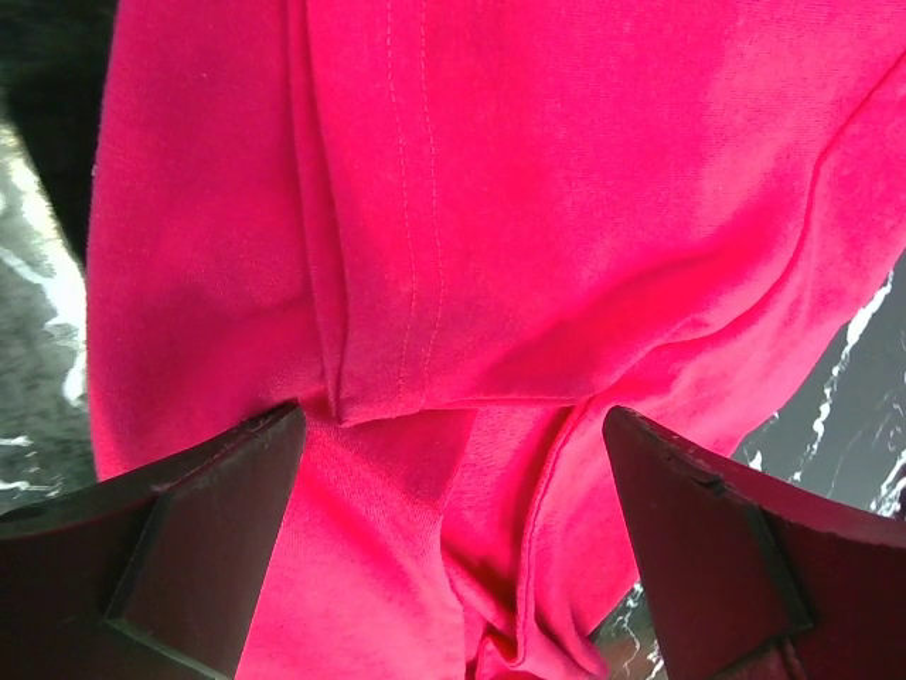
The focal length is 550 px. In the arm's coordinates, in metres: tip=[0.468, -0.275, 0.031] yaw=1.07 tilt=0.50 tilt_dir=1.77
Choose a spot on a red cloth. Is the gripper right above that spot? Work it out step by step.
Red cloth: pixel (463, 225)
Going straight down, the gripper lands at: (442, 408)
Gap right in the image ≈ 0.008 m
Gap up in the image ≈ 0.048 m
Image right, in the arm's axes = (cos(yaw), sin(yaw)) = (cos(1.07), sin(1.07)) = (0.480, 0.877)
Image up, in the arm's axes = (-sin(yaw), cos(yaw)) = (-0.877, 0.480)
Move = gap right · image right + gap up · image up = 0.008 · (0.480, 0.877) + 0.048 · (-0.877, 0.480) = (-0.038, 0.030) m
New position = tip + move = (0.468, -0.275) + (-0.038, 0.030) = (0.430, -0.245) m
Distance to move = √((-0.038)² + 0.030²) = 0.048 m
Lined up (within 0.02 m)? 0.048 ≥ 0.02, so no
